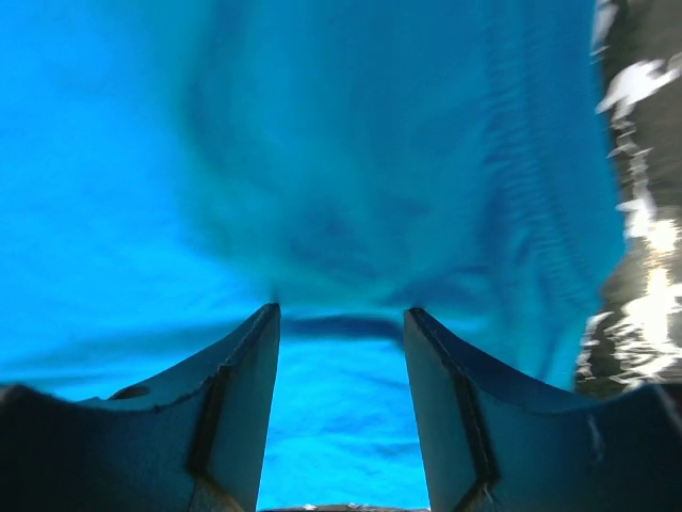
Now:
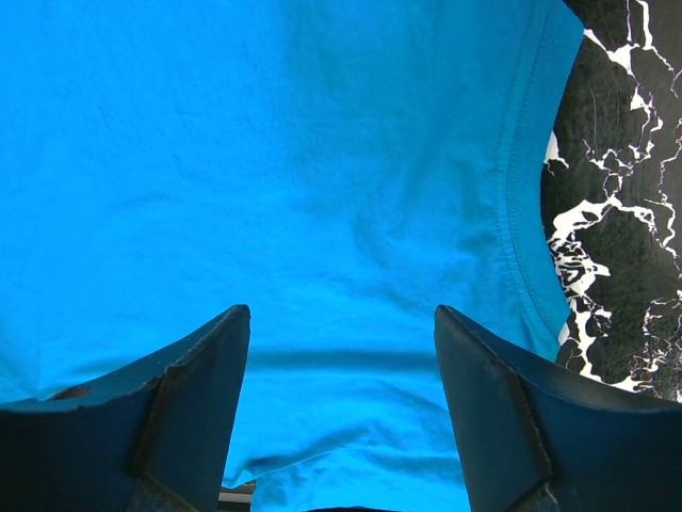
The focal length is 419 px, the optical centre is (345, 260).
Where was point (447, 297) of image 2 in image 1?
hidden
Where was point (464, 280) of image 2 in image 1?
hidden
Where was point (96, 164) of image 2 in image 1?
out of view
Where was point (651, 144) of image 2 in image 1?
out of view
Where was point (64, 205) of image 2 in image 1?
out of view
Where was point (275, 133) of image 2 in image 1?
[186, 215]
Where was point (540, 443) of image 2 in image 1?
on the gripper
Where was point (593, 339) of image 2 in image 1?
hidden
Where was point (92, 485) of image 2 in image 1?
on the gripper
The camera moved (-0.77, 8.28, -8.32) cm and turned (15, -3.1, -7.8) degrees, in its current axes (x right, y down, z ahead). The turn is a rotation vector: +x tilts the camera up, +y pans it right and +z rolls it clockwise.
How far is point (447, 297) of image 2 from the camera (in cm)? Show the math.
Match in image 1: hidden, so can't triangulate
Depth by eye ≈ 23.8 cm
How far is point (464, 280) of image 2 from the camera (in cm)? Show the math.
Match in image 1: hidden, so can't triangulate
Depth by eye ≈ 23.1 cm
